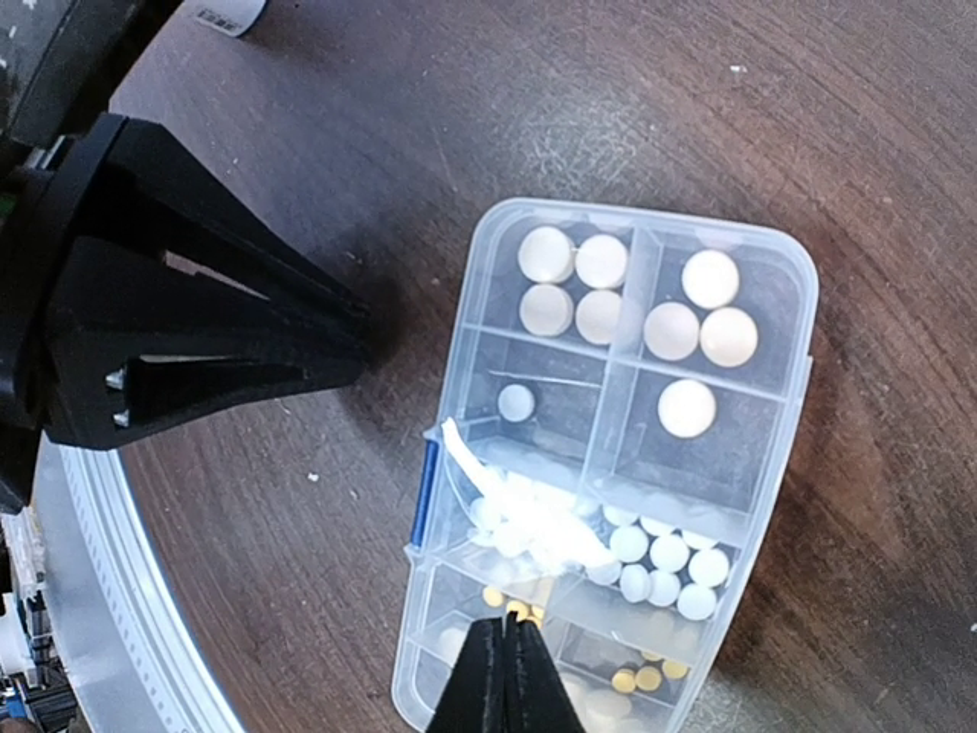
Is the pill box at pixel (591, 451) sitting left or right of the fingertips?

right

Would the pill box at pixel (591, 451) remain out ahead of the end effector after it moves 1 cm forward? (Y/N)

Y

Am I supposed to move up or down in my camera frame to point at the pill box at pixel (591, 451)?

up

